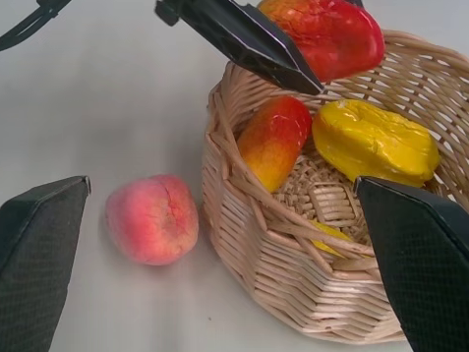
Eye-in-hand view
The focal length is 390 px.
The flat-ended pink block at [151, 214] and the wicker basket at [330, 297]: distance? -> 0.109 m.
What does the flat-ended pink block measure across? -> 0.058 m.
Which one is more distant from the lens: the wicker basket or the flat-ended pink block? -> The flat-ended pink block.
